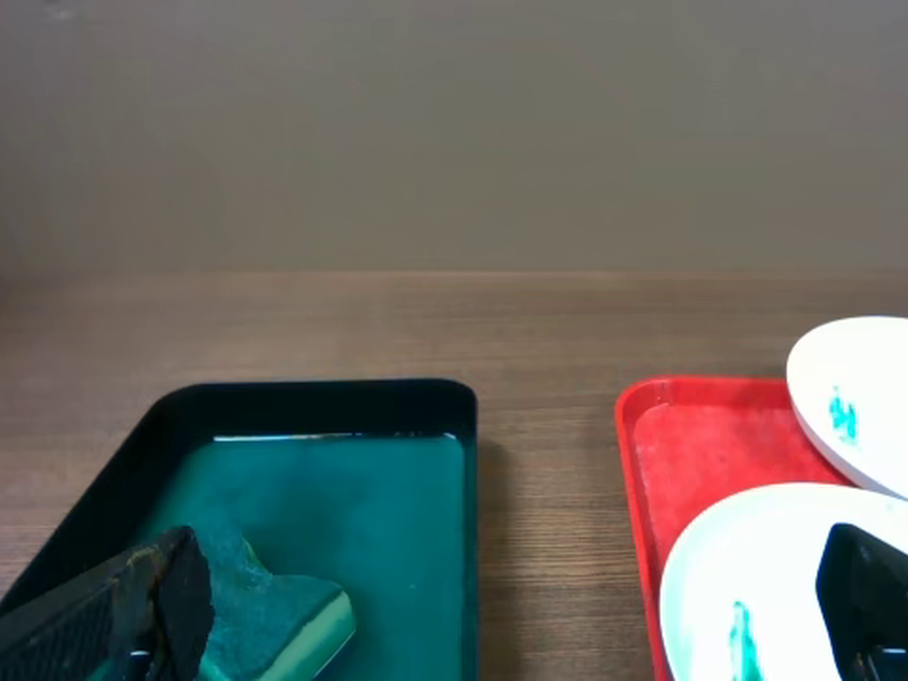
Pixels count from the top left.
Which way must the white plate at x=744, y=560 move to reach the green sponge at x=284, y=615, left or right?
Left.
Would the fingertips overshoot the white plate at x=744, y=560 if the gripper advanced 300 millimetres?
Yes.
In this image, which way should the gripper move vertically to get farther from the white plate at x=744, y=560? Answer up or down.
Up.
